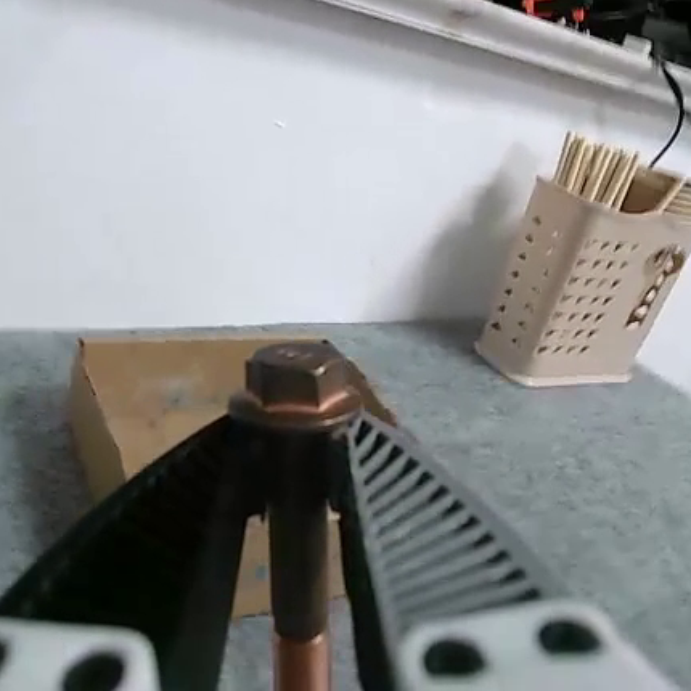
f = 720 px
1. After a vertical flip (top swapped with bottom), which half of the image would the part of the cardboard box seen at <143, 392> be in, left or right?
left
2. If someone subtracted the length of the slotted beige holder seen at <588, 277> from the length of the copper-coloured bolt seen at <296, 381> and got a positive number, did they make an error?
yes
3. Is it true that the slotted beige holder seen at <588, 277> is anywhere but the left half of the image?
yes
